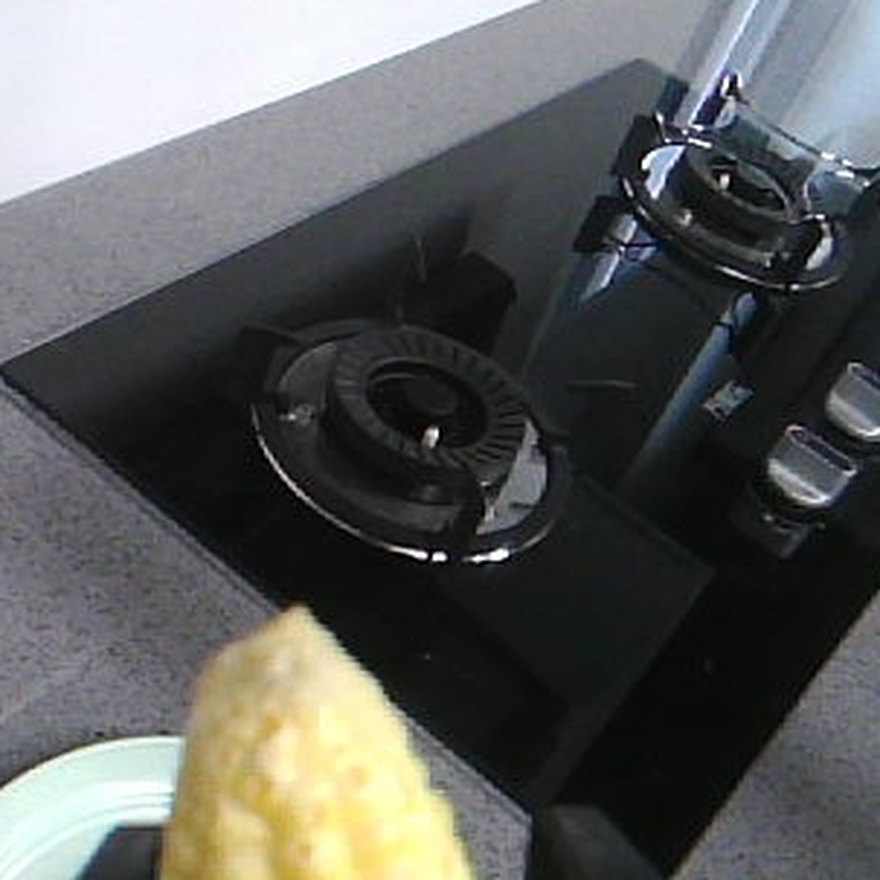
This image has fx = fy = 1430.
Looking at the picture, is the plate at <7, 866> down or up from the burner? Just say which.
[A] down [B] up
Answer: A
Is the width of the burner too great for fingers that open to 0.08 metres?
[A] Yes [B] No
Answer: A
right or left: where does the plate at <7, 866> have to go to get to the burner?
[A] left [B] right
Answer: B
